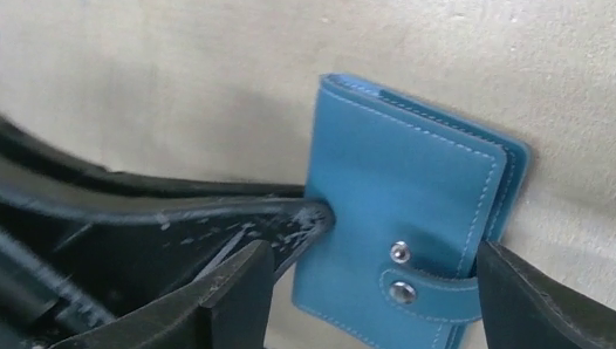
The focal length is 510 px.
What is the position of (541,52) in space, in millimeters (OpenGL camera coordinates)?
(70, 37, -146)

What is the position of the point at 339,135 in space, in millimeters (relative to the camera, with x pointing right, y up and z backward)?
(12, 14, -187)

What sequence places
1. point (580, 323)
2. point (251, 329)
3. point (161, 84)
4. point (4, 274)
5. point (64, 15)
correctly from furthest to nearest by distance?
point (64, 15) > point (161, 84) > point (4, 274) > point (251, 329) > point (580, 323)

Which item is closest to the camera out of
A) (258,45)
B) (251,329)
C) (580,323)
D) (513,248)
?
(580,323)

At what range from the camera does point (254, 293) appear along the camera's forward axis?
4.97 inches

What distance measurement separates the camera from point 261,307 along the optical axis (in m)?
0.13

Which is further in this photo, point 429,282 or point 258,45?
point 258,45

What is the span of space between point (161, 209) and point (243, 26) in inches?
3.40

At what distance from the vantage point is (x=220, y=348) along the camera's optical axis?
100 mm

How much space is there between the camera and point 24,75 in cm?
33.5

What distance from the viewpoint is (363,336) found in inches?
8.27

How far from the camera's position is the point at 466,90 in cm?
16.5

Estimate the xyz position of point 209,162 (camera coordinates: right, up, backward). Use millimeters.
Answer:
(-47, 6, -260)

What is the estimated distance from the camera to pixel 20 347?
15.4 centimetres

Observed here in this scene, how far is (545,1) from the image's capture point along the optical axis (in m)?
0.14

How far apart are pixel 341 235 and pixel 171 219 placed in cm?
6.5

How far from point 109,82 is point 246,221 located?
0.474 feet

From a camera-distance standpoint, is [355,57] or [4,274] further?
[355,57]

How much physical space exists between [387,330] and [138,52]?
17.6cm

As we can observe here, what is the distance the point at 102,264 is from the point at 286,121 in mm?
90

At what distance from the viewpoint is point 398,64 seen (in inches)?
6.97

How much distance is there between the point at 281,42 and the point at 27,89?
0.681ft

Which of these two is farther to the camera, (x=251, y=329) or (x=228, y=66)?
(x=228, y=66)
